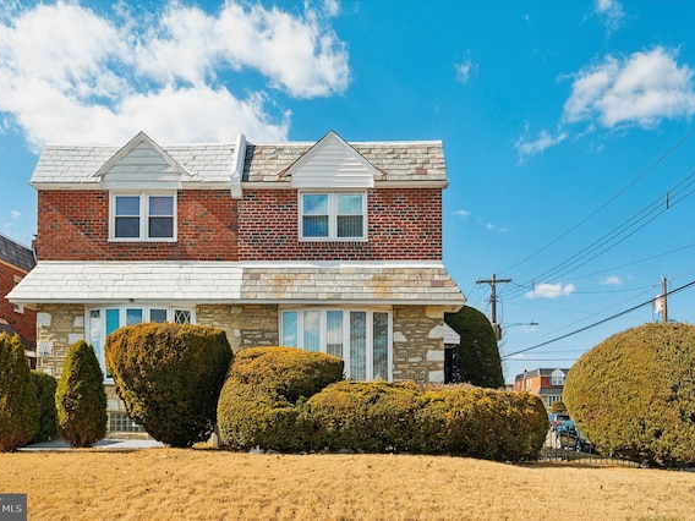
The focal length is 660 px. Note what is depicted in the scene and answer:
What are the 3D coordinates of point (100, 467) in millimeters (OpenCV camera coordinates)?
(-3659, 3077, 9661)

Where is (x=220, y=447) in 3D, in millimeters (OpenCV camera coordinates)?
(-2449, 3606, 12632)

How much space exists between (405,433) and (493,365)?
29.7ft

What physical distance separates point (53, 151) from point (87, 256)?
3310 mm

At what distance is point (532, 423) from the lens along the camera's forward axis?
11452 mm

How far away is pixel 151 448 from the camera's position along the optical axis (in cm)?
1189

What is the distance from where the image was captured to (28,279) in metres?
16.0

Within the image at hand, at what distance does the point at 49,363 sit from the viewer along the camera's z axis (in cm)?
1573

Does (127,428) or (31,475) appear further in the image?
(127,428)

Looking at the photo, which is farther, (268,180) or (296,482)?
(268,180)

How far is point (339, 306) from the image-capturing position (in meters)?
15.9

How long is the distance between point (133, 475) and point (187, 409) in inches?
105

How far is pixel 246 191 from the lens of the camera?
1701cm

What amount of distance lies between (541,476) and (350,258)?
7934mm

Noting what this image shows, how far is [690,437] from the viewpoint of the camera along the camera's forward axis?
459 inches

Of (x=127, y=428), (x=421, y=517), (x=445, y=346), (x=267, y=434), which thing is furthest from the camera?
(x=445, y=346)

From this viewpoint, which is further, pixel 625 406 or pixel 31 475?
pixel 625 406

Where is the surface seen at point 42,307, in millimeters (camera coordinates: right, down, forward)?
(-7482, 1154, 15927)

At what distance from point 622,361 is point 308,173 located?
8.67 meters

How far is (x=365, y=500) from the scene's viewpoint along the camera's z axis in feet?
27.3

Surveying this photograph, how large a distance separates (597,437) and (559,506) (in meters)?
4.47

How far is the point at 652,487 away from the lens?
32.8 ft

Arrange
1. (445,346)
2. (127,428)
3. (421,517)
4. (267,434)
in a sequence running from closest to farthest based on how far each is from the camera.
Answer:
(421,517) < (267,434) < (127,428) < (445,346)
